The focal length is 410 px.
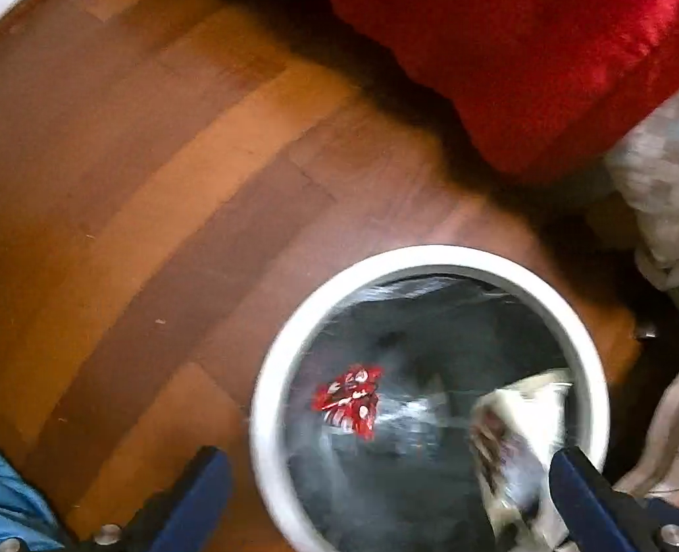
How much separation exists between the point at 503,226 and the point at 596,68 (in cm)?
29.9

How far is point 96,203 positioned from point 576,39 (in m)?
0.669

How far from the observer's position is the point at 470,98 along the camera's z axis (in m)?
0.493

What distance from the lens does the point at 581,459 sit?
86 millimetres

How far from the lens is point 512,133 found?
1.512 ft

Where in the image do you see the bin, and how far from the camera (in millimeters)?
(279, 374), 242 millimeters

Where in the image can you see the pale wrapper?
(520,444)

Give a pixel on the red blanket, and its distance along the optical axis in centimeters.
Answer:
(517, 4), 33.4 centimeters

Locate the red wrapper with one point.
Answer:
(349,403)

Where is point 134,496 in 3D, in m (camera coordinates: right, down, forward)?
(-0.297, 0.289, 0.449)

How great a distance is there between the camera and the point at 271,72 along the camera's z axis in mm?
624

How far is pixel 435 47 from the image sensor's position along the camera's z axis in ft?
1.520

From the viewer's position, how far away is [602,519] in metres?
0.063

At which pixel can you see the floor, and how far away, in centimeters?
(122, 203), 55.4 centimeters

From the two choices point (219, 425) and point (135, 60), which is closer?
point (219, 425)

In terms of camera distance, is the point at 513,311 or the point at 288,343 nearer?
the point at 288,343

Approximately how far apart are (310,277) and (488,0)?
0.413m

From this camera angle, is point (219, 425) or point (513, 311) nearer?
point (513, 311)

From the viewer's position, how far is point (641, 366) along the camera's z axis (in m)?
0.530

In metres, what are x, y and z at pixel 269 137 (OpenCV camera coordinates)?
(-0.110, -0.213, 0.590)

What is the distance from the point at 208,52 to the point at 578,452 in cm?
78.0

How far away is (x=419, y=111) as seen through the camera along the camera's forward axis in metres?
0.616
